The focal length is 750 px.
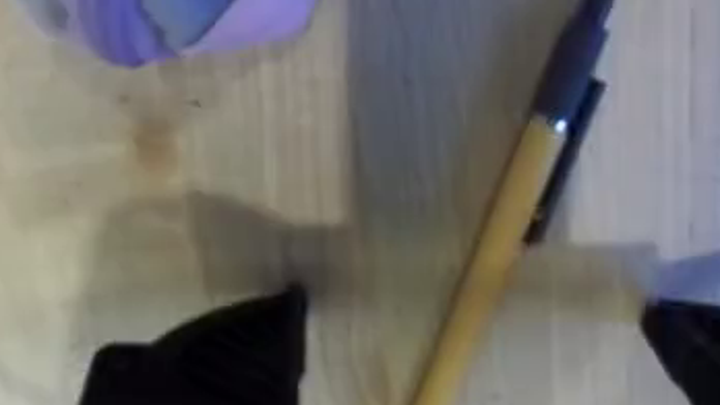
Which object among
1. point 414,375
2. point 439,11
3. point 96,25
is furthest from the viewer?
point 414,375

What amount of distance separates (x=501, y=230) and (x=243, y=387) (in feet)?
0.274

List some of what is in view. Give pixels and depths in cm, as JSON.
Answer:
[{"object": "yellow pen", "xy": [491, 261], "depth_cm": 19.8}]

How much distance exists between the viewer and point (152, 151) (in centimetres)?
19.1

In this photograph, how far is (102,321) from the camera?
0.664ft

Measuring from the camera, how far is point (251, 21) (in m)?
0.167

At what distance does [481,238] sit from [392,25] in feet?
0.192

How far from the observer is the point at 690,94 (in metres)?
0.197

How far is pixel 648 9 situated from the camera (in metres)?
0.191

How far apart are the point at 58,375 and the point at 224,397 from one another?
0.295 ft

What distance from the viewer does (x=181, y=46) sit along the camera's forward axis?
153 mm

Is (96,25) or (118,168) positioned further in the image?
(118,168)

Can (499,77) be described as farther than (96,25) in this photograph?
Yes

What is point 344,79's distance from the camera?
19.0 centimetres

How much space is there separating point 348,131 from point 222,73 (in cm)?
3.4

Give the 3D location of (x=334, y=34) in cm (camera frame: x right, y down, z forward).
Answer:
(-0.7, -4.1, 18.7)

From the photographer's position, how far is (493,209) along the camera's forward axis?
0.197 m

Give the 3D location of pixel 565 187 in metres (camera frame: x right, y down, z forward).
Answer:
(0.053, -0.004, 0.201)
